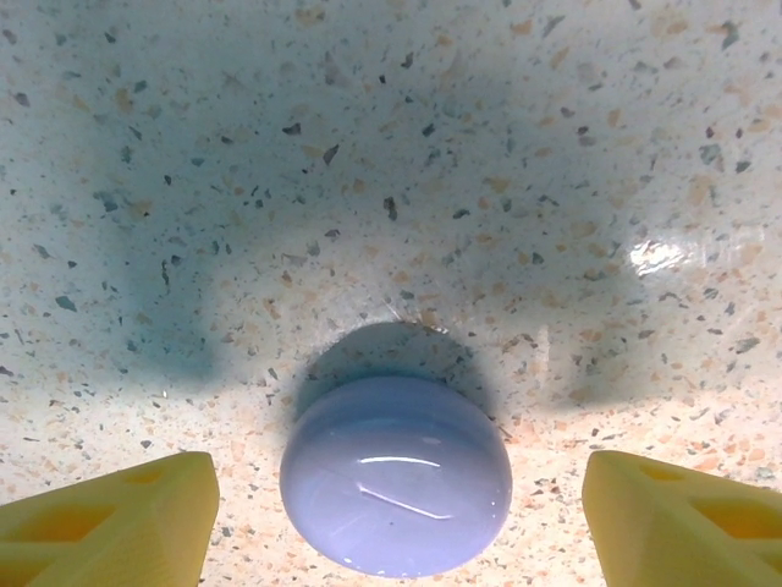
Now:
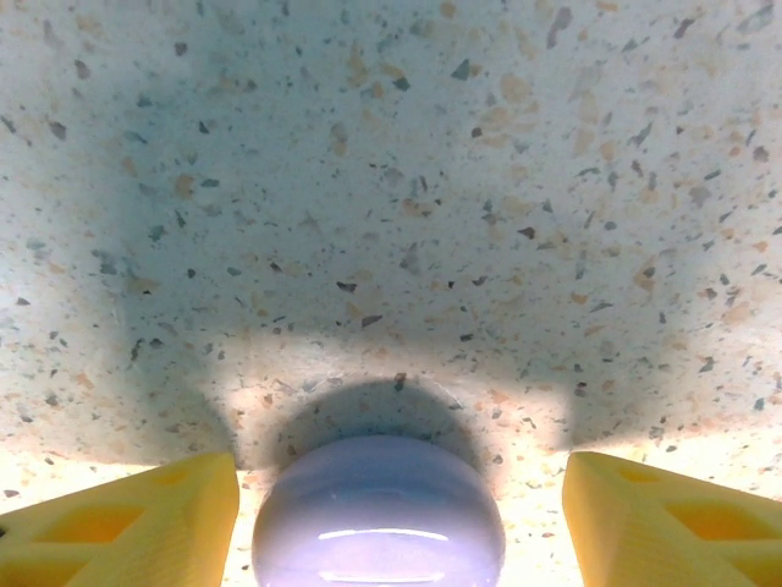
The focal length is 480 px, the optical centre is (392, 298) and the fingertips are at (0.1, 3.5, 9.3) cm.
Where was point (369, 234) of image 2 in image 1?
[284, 65]
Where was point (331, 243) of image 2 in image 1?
[258, 92]
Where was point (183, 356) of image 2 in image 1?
[201, 263]
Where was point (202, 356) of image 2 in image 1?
[214, 257]
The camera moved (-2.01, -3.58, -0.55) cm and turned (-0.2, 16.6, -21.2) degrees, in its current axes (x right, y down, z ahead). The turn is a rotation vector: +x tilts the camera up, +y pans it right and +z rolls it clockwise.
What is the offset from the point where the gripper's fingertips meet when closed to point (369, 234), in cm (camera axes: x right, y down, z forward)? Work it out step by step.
Match in image 1: (284, 65)
Lens distortion: small
With the camera's turn undone = (284, 65) rotated by (0.2, -16.6, 21.2) degrees = (232, -9)
Parallax in y = -9 − 234 = -243 px
Pixels from centre = -9 − 298 = -307 px
Depth = (focal length × move down − pixels from centre × move ahead) ÷ parallax = (480 × (-3.58) − (-307) × (-0.55)) ÷ (-243) = (-1718.4 − 168.85) ÷ (-243) = -1887.25 ÷ (-243) = 7.8 cm
Right of the camera = (x − centre x) × depth ÷ focal length = (369 − 392) × 7.8 ÷ 480 = -0.4 cm
Down from the camera = (y − centre y) × depth ÷ focal length = (234 − 298) × 7.8 ÷ 480 = -1.0 cm
From the fingertips = (right, down, depth) − fingertips = (-0.4, -1.0, 7.8) − (0.1, 3.5, 9.3) = (-0.5, -4.5, -1.5) cm
Between the fingers? no
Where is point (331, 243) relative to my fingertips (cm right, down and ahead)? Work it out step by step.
Match in image 1: (258, 92)
Lens distortion: small
With the camera's turn undone = (258, 92) rotated by (0.2, -16.6, 21.2) degrees = (193, 2)
Parallax in y = 2 − 243 = -241 px
Pixels from centre = 2 − 298 = -296 px
Depth = (focal length × move down − pixels from centre × move ahead) ÷ parallax = (480 × (-3.58) − (-296) × (-0.55)) ÷ (-241) = (-1718.4 − 162.8) ÷ (-241) = -1881.2 ÷ (-241) = 7.8 cm
Right of the camera = (x − centre x) × depth ÷ focal length = (331 − 392) × 7.8 ÷ 480 = -1.0 cm
Down from the camera = (y − centre y) × depth ÷ focal length = (243 − 298) × 7.8 ÷ 480 = -0.9 cm
From the fingertips = (right, down, depth) − fingertips = (-1.0, -0.9, 7.8) − (0.1, 3.5, 9.3) = (-1.1, -4.4, -1.5) cm
Between the fingers? no
